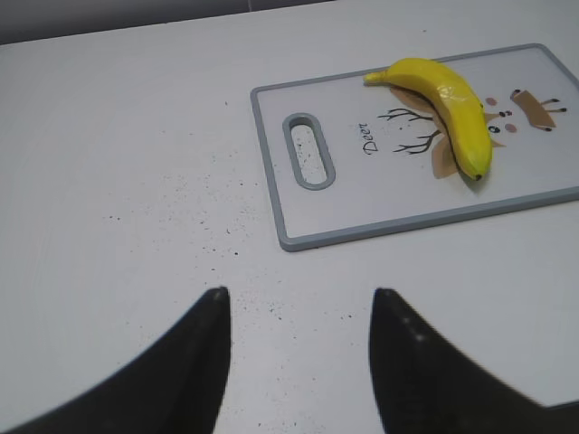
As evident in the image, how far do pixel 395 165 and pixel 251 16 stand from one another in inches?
13.18

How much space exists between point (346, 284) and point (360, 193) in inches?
3.69

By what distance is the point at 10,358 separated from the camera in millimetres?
346

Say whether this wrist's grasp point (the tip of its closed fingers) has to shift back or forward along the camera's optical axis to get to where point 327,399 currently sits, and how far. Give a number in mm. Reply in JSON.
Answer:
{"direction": "forward", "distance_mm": 196}

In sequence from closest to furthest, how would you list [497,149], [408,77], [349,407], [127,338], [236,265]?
[349,407], [127,338], [236,265], [497,149], [408,77]

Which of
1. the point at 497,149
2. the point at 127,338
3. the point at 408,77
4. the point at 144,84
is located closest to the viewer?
the point at 127,338

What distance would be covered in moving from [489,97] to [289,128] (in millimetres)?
220

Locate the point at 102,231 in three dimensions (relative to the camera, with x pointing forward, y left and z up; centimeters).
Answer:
(41.5, 17.6, -2.5)

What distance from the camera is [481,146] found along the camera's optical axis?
40.6cm

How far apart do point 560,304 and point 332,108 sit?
0.942 ft

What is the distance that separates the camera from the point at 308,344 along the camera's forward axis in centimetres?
34.0

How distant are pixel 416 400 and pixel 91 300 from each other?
34.3cm

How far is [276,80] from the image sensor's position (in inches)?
21.20

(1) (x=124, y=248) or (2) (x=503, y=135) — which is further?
(2) (x=503, y=135)

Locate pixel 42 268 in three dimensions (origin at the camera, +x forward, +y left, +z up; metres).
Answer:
(0.394, 0.219, -0.056)

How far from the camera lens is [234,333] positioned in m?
0.349

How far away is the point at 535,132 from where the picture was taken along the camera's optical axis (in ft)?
1.482

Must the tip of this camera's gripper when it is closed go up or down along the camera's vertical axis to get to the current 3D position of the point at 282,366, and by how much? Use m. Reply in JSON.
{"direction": "down", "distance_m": 0.088}

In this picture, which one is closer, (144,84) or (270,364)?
(270,364)

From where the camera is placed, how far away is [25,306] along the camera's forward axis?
372 mm

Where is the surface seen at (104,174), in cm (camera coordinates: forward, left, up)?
(45.8, 19.3, 3.1)

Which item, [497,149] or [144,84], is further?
[144,84]

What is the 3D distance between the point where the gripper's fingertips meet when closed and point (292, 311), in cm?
24.3

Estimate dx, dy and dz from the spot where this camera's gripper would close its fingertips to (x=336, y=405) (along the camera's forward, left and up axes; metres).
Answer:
(0.193, -0.029, -0.109)

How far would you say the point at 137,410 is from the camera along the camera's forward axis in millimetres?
66

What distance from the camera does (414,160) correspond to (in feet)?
1.445
